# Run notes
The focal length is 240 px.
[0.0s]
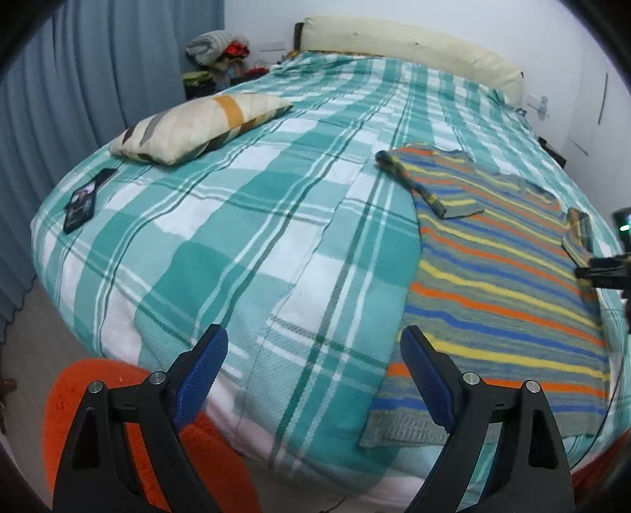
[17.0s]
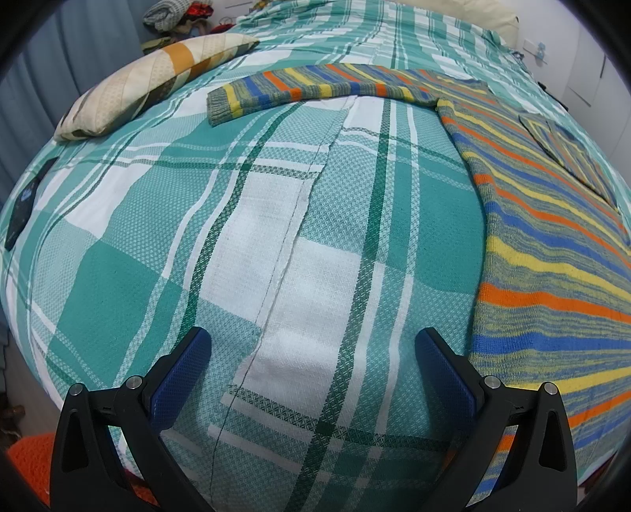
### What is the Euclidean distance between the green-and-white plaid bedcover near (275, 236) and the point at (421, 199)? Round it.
~8 cm

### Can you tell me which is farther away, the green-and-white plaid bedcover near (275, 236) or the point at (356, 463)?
the green-and-white plaid bedcover near (275, 236)

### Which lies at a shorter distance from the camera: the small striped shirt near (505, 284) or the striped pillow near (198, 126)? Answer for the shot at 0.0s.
the small striped shirt

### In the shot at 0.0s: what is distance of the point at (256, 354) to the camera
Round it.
~17 cm

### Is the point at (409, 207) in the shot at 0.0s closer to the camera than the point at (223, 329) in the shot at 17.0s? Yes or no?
no

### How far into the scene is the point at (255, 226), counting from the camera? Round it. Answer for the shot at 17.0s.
~11 cm

